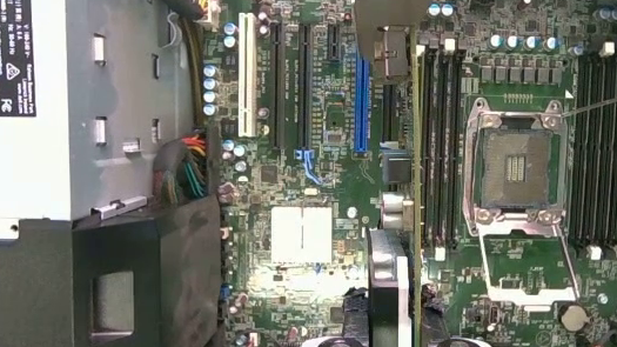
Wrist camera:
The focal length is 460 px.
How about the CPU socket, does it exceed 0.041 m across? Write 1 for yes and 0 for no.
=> 1
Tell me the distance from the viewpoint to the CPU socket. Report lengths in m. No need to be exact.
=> 0.34 m
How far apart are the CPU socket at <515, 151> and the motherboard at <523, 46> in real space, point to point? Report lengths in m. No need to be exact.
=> 0.08 m
